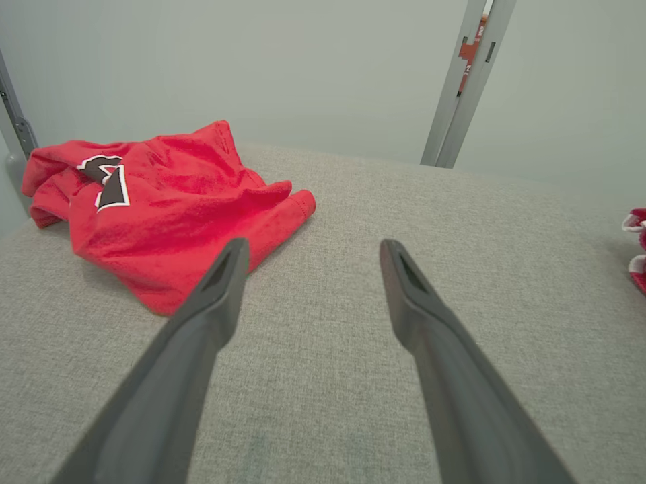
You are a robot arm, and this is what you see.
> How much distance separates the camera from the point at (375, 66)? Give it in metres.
0.633 metres
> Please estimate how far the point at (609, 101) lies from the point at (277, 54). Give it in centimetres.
65.6 centimetres
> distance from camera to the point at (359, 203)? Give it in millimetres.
324 millimetres
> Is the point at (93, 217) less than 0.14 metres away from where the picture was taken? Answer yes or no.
no
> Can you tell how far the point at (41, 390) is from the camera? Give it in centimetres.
16.3 centimetres
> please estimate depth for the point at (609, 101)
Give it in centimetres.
64.1 centimetres
